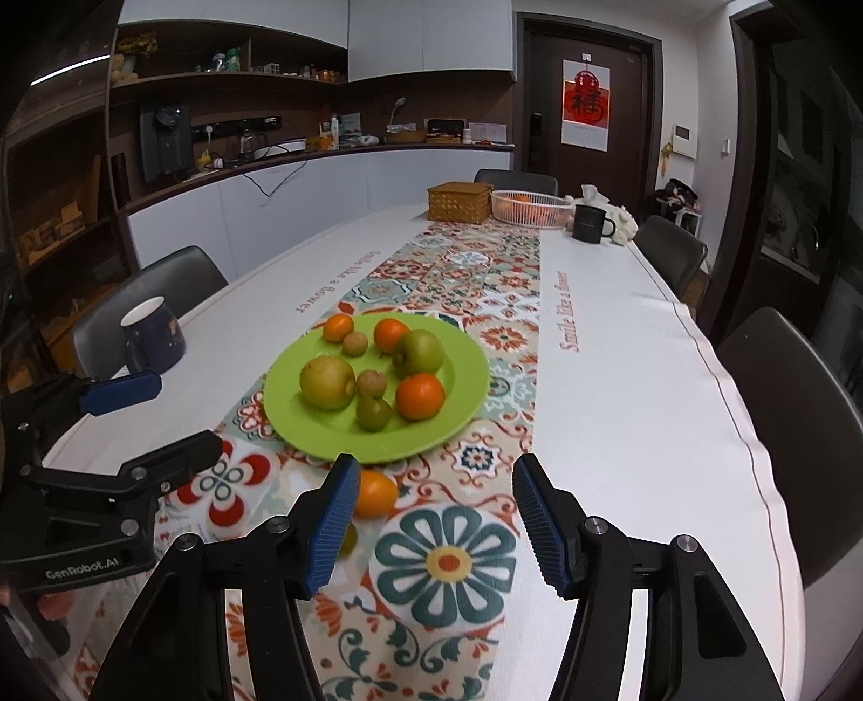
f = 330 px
In Hebrew reading order, which of the pear or the dark mug would be read last? The dark mug.
If the pear were mistakenly moved to exactly where the dark mug is, would it shift to the left or right? Left.
